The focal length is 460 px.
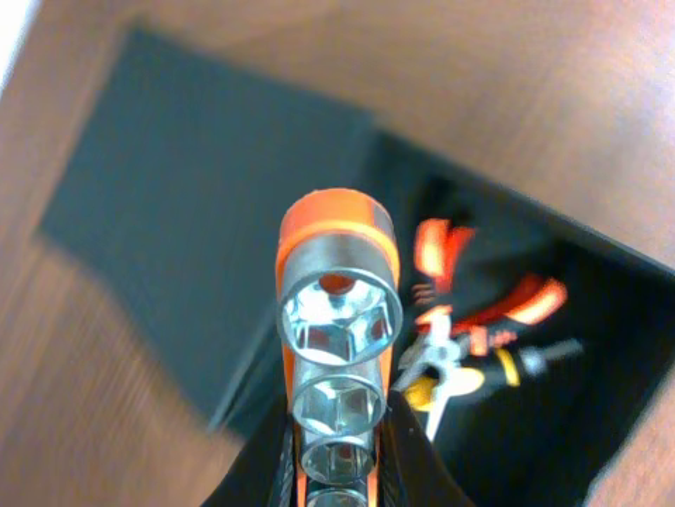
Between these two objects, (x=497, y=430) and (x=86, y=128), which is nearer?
(x=497, y=430)

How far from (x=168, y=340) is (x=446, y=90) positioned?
25.0cm

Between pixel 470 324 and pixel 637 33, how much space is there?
212 millimetres

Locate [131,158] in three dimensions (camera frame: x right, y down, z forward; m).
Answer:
(-0.166, -0.076, 0.368)

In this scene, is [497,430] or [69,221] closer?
[497,430]

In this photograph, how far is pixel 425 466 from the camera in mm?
63

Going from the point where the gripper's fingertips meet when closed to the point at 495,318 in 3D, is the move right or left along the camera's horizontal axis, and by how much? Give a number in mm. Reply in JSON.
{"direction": "right", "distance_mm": 98}

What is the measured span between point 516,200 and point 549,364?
107 millimetres

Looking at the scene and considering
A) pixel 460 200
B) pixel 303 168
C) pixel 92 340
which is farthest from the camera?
pixel 92 340

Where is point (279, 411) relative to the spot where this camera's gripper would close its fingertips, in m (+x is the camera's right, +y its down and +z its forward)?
(-0.010, -0.006, -0.014)

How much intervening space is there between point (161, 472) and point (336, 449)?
0.348 meters

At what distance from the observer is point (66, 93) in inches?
15.10

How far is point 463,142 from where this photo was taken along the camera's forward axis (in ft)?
1.011

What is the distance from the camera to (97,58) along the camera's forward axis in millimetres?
376

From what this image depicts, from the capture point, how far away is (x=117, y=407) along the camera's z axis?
373 millimetres

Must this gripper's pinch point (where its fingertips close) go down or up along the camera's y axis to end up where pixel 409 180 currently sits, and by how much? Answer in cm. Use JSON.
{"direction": "up", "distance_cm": 8.4}

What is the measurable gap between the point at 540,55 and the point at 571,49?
0.019m

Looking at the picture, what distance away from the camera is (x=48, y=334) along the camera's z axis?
0.389 metres

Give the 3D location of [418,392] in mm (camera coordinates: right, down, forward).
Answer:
(52, 88, 289)

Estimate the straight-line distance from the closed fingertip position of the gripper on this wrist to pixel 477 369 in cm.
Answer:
20.9

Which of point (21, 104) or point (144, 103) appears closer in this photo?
point (144, 103)

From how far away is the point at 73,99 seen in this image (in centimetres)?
38.2

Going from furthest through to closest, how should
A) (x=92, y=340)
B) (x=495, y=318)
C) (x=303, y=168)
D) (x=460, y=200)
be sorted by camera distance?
(x=92, y=340) > (x=460, y=200) > (x=495, y=318) > (x=303, y=168)

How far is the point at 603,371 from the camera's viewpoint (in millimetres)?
275

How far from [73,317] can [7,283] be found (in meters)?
0.075

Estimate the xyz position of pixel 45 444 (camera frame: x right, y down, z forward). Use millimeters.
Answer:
(-250, 164, 390)

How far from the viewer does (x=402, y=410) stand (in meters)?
0.083
